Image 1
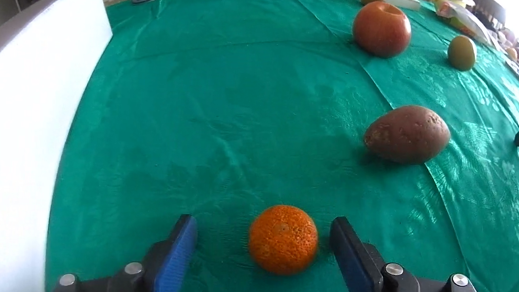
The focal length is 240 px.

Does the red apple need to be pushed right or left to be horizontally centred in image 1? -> left
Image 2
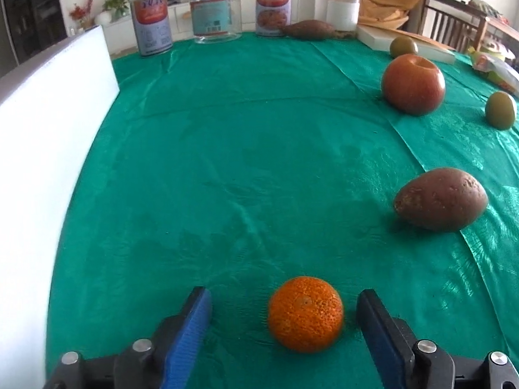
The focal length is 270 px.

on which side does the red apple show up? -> right
